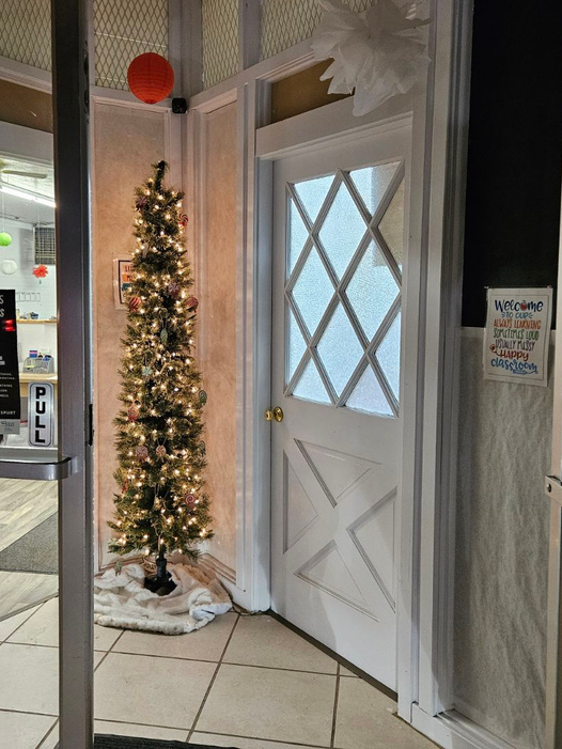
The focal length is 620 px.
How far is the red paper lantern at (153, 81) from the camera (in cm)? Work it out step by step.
Edge pixels: (150, 51), (150, 104)
Actual size ≈ 22.9 cm
Apparent size = 104 - 51 = 53 px
Depth = focal length · actual size / apparent size = 620 · 22.9 / 53 = 267.9 cm
